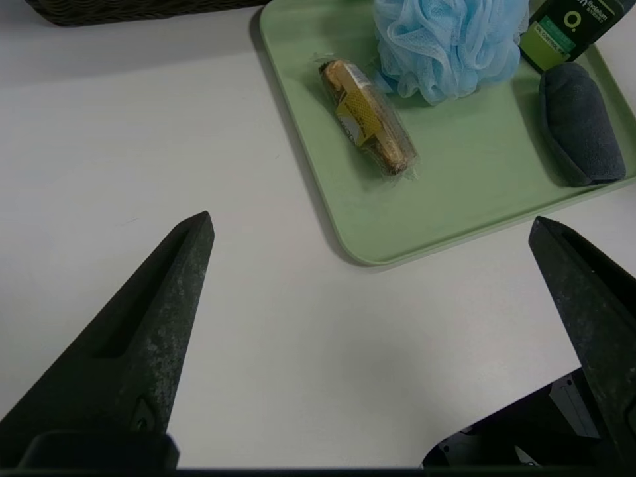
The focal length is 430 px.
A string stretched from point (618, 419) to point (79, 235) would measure 33.0 cm.
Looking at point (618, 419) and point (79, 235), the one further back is point (79, 235).
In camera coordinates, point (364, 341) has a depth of 33.3 cm.
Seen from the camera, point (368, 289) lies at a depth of 34.7 cm.
